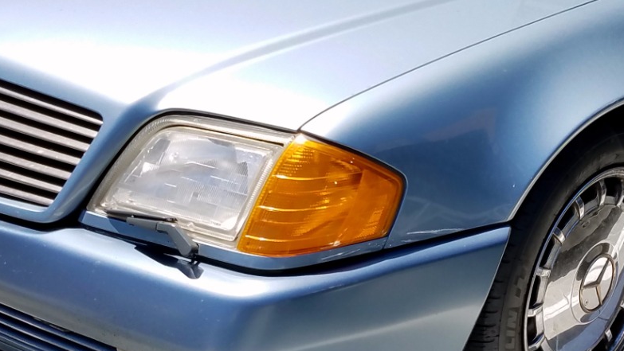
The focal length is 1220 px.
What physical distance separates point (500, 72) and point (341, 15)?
33 centimetres

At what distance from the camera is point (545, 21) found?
234 cm

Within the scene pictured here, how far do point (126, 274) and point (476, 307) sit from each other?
622 mm

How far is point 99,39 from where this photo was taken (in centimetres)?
225

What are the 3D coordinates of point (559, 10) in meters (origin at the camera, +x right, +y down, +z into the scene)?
(0.50, -0.33, 2.40)

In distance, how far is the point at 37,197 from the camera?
2.16 meters

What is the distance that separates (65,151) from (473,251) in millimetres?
731

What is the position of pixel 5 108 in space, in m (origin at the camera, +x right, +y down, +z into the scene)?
(-0.55, -0.12, 2.23)

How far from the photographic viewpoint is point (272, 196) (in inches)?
78.4

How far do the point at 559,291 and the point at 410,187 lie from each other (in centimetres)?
56

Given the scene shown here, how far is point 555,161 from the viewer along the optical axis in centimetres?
230

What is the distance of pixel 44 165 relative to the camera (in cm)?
216

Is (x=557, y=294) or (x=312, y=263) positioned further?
(x=557, y=294)

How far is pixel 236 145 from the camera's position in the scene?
204 centimetres

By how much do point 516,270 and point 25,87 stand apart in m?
0.95

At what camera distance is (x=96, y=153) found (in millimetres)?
2098

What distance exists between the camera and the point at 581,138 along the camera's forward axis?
2.34m

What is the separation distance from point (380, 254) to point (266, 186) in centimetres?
23

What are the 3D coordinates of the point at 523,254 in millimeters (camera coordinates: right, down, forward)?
(393, 146, 2245)
